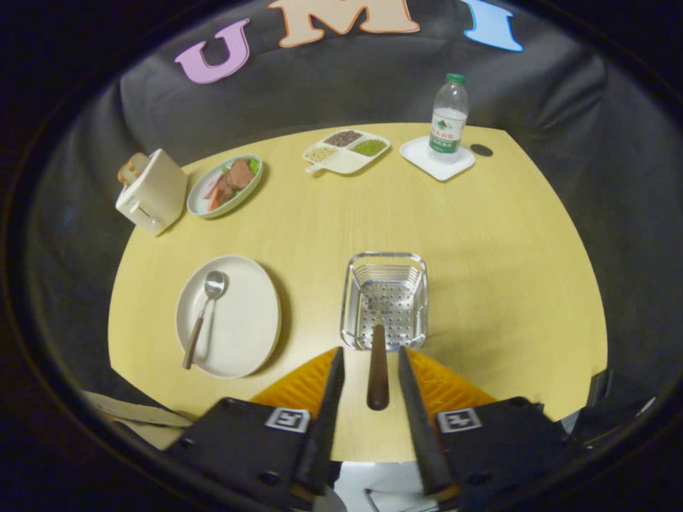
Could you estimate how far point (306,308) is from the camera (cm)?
32.1
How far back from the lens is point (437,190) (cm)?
37.6
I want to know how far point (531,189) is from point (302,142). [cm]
55.9
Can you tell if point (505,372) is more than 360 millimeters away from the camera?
nope
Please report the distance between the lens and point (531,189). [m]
0.341
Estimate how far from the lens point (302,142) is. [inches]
21.2
